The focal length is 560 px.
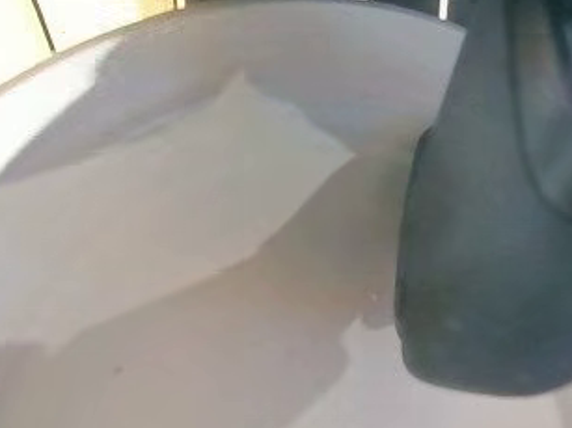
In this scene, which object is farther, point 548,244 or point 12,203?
point 12,203

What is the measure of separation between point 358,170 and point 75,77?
0.170ft

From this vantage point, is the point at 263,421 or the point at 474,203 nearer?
the point at 474,203

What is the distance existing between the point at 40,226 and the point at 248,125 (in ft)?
0.109

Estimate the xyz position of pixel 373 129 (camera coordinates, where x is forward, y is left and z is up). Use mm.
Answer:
(98, -15, 15)

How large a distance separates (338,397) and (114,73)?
0.087 metres

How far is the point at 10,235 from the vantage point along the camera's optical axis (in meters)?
0.088

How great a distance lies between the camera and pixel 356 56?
0.079m

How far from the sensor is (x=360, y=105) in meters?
0.090

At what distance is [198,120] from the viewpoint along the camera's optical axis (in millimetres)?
86

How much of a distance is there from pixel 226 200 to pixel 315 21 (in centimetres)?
4.4

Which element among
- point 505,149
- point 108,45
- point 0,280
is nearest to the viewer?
point 505,149

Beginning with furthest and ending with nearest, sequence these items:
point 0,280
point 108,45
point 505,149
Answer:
point 0,280 → point 108,45 → point 505,149

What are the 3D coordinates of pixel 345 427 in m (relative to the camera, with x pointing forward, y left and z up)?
(0.131, -0.014, -0.047)

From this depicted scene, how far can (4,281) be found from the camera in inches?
3.87

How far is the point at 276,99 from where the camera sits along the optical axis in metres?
0.086

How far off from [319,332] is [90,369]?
47 mm

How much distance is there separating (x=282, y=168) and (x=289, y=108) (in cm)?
1.6

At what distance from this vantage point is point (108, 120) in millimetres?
78

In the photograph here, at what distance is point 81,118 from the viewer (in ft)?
0.248

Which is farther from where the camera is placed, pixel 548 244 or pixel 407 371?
pixel 407 371

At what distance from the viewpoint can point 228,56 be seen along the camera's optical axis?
0.247 ft

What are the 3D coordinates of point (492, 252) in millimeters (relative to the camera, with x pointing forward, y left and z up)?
(55, -21, -4)
